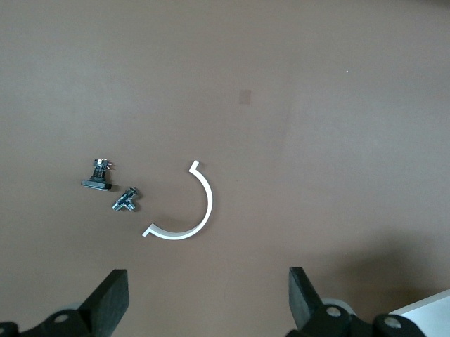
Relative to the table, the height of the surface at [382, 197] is 0.0 inches.
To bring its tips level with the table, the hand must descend 16.3 inches.
